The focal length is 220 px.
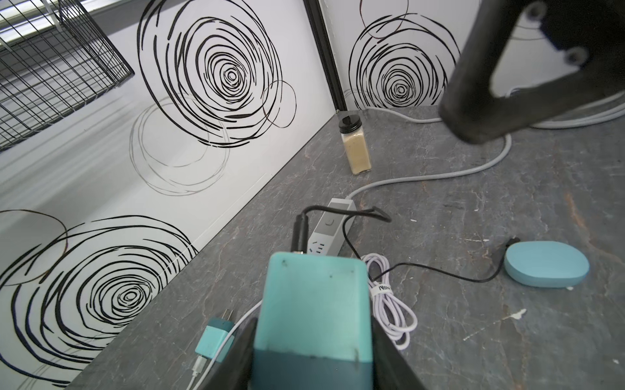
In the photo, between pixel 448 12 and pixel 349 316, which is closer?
pixel 349 316

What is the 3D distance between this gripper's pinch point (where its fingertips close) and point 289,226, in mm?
344

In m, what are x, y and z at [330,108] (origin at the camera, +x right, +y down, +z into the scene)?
(0.068, -0.287, 0.749)

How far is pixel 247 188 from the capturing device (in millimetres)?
598

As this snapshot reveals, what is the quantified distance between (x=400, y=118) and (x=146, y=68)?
0.556 meters

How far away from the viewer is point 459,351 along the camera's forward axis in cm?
21.6

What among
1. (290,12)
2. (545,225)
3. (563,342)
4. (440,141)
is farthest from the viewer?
(290,12)

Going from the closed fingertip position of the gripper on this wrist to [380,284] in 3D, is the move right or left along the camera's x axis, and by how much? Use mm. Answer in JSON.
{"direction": "right", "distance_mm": 85}

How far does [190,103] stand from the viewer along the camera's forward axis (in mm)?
476

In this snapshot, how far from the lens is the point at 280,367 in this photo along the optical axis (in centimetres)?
6.8

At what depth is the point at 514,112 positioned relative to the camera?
0.082 m

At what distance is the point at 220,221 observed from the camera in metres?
0.560

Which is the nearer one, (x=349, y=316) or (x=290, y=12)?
(x=349, y=316)

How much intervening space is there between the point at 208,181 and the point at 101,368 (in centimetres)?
36.8

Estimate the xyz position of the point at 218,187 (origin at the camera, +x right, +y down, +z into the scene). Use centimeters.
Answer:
(-23.0, -2.3, 54.7)

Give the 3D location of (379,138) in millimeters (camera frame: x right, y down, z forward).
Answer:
(165, -134, 527)

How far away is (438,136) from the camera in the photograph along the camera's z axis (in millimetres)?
447

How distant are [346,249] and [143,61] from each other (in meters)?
0.490

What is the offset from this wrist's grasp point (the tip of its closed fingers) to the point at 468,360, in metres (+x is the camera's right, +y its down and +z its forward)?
(0.151, 0.096, 0.114)

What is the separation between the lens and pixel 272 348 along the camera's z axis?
2.77 inches

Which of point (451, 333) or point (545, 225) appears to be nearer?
point (451, 333)

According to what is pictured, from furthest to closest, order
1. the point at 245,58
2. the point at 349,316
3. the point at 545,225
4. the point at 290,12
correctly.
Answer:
the point at 290,12
the point at 245,58
the point at 545,225
the point at 349,316

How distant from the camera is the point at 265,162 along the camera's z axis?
0.620 m

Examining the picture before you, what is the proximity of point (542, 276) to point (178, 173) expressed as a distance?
0.598 metres

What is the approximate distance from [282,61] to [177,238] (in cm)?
50.3

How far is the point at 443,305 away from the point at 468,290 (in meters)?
0.032

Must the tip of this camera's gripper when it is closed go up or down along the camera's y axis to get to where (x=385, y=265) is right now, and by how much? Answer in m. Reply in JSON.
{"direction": "down", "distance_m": 0.034}
